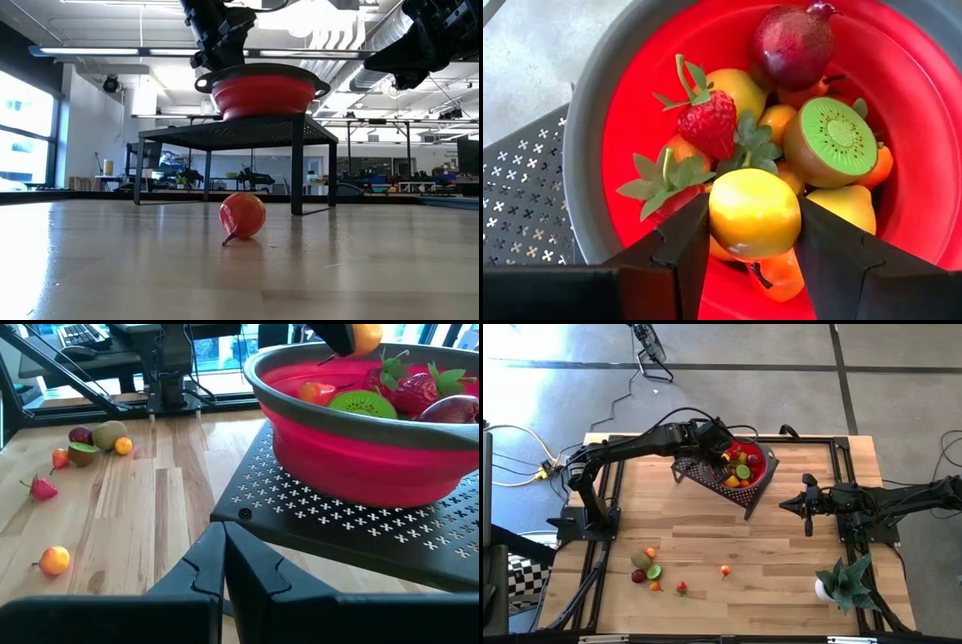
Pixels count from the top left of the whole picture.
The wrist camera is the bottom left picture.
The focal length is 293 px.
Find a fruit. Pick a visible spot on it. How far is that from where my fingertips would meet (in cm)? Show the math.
Where the fingertips would meet: at (227, 530), depth ≈ 10.9 cm
Fruit: at (363, 333), depth ≈ 22.8 cm
Forward = object depth - fingertip depth = 22.8 - 10.9 = 11.9 cm
Right of the fingertips ≈ 11.9 cm
Down from the fingertips ≈ -13.5 cm
Distance = √(forward² + right² + down²) = √(11.9² + 11.9² + (-13.5)²) = 21.6 cm
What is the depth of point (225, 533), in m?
0.093
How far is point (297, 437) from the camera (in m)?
0.190
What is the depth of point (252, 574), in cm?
6.8
